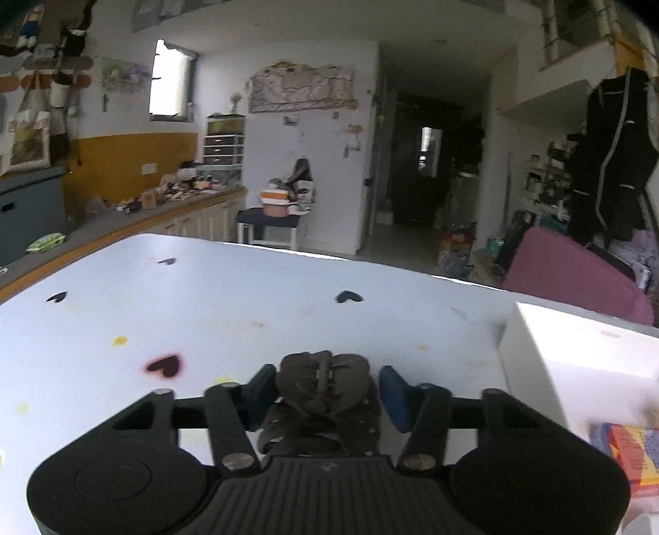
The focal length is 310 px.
| depth to the point at (x=473, y=229) | 239.4 cm |
| depth to the point at (x=267, y=71) | 205.1 cm |
| depth to the point at (x=512, y=423) | 7.7 cm |
| depth to the point at (x=565, y=197) | 108.7 cm |
| depth to the point at (x=74, y=314) | 24.3 cm |
| depth to the point at (x=316, y=313) | 29.9 cm |
| estimated depth of the point at (x=317, y=198) | 248.8 cm |
